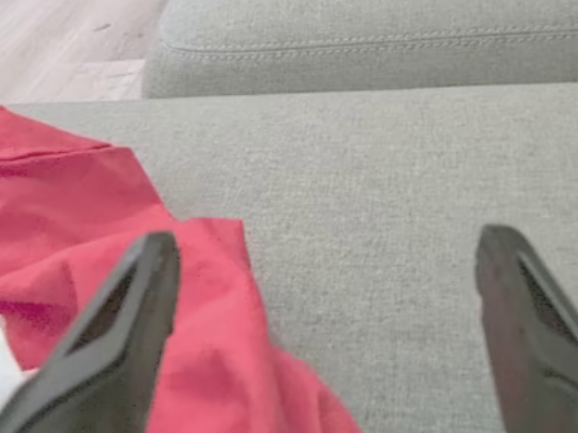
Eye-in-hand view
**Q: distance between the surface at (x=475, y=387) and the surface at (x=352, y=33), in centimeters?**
About 36.6 cm.

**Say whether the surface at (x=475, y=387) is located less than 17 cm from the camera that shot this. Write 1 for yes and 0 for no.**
0

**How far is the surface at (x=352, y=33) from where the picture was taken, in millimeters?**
Close to 544 mm.

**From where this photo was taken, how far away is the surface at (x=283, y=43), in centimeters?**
About 55.6 cm.

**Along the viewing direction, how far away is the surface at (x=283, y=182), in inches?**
Estimated at 13.2 in.

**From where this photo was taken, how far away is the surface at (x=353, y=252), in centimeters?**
About 28.9 cm.

